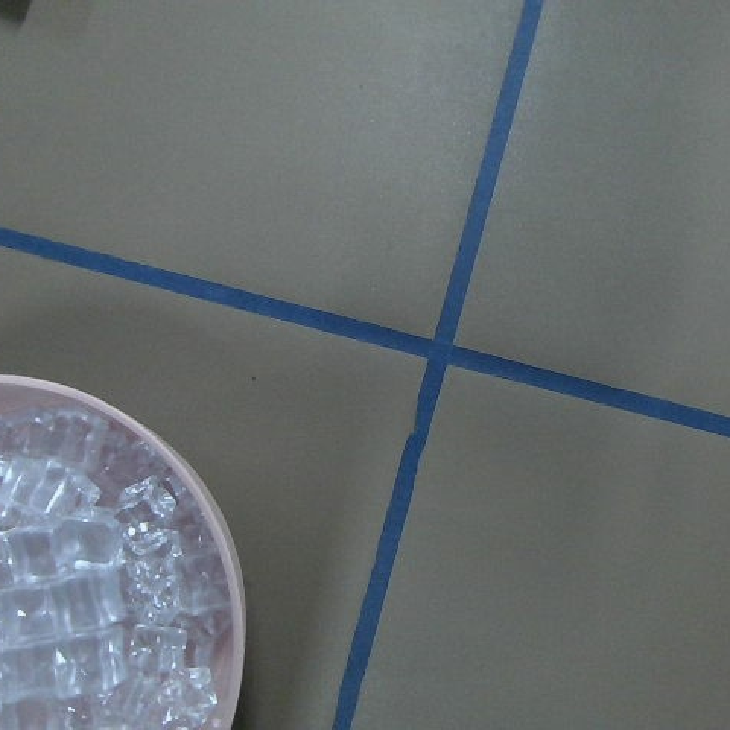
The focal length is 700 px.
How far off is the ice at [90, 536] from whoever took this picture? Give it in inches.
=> 11.8 in
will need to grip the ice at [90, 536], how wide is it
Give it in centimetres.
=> 2.7 cm
